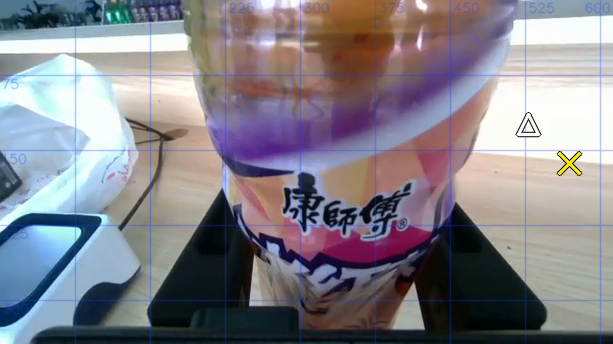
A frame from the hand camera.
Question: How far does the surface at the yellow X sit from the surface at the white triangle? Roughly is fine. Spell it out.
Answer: seven centimetres

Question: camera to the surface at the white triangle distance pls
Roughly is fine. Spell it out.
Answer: thirty-six centimetres

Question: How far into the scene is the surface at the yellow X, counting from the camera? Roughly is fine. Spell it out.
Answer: thirty-seven centimetres

